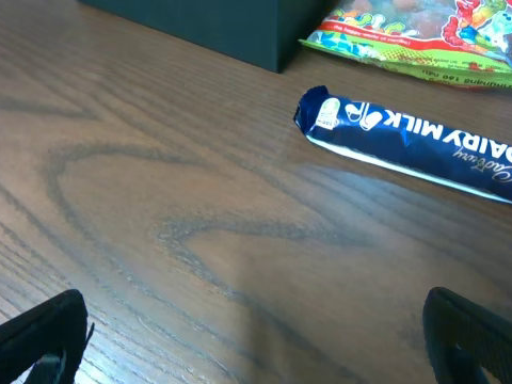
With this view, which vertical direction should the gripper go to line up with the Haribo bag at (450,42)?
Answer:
Up.
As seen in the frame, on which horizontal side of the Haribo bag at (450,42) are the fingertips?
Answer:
Left.
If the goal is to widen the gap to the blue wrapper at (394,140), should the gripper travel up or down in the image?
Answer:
Down.
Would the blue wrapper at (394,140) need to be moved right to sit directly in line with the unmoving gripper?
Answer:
No.
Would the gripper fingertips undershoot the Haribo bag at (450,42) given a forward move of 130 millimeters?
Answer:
Yes.
